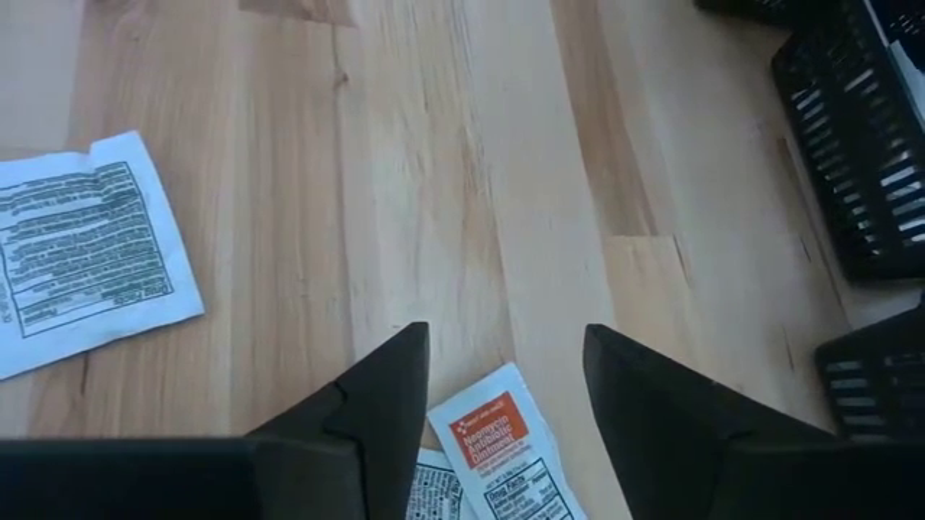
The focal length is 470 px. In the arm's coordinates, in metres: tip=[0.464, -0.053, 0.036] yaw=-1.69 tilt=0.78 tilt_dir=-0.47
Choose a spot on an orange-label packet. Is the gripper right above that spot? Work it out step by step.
Orange-label packet: pixel (489, 425)
Going straight down, the gripper lands at: (450, 366)
Gap right in the image ≈ 0.012 m
Gap up in the image ≈ -0.018 m
Image right, in the arm's axes = (cos(yaw), sin(yaw)) = (cos(-1.69), sin(-1.69)) = (-0.119, -0.993)
Image up, in the arm's axes = (-sin(yaw), cos(yaw)) = (0.993, -0.119)
Move = gap right × image right + gap up × image up = 0.012 × (-0.119, -0.993) + (-0.018) × (0.993, -0.119) = (-0.019, -0.010) m
Target = tip + move = (0.464, -0.053) + (-0.019, -0.010) = (0.445, -0.063) m
Distance to move = √((-0.019)² + (-0.010)²) = 0.021 m
Lined up (within 0.02 m)? 0.021 ≥ 0.02, so no
